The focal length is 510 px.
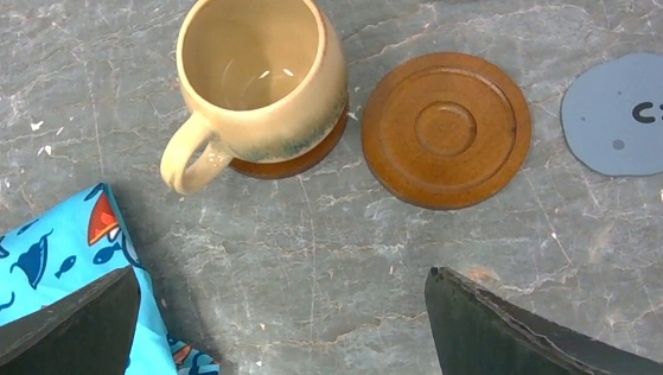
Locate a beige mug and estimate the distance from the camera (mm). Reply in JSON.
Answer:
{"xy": [260, 70], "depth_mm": 357}

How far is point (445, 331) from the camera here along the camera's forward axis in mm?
133

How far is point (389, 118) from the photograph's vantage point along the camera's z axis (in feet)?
1.174

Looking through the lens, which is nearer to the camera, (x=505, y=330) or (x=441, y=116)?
(x=505, y=330)

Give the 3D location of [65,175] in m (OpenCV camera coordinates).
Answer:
(-0.205, -0.010, 0.379)

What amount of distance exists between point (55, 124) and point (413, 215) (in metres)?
0.286

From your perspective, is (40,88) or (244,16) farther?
(40,88)

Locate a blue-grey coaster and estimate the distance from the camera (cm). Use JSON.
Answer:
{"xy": [631, 114], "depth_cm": 35.1}

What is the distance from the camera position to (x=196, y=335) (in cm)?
33.6

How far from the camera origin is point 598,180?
0.343 metres

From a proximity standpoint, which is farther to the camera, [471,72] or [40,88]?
[40,88]

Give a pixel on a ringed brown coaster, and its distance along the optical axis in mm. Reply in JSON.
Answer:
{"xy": [446, 129], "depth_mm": 355}

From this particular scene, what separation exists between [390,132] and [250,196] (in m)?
0.106

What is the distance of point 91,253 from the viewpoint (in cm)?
31.4

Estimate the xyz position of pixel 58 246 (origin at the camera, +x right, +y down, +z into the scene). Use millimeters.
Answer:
(-177, 38, 316)

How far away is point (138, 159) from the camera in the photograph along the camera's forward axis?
377mm

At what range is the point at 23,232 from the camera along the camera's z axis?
12.91 inches

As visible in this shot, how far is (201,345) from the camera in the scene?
1.096 feet

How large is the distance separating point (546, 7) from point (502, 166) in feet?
0.412

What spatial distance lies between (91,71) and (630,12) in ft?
1.301
